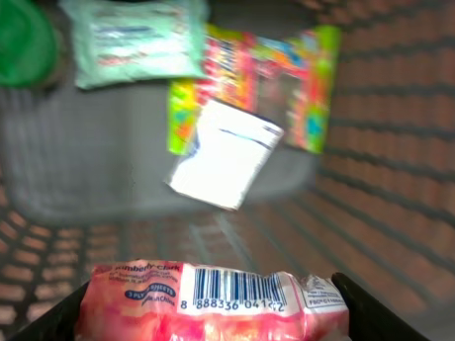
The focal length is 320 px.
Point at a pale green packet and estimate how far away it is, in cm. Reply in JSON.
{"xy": [137, 39], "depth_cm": 29.6}
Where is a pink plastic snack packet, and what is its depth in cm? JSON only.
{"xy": [164, 307], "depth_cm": 7.0}
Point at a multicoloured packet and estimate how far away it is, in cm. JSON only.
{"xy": [270, 75], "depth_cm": 34.3}
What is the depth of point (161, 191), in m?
0.371
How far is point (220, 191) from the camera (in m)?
0.368
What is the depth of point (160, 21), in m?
0.299
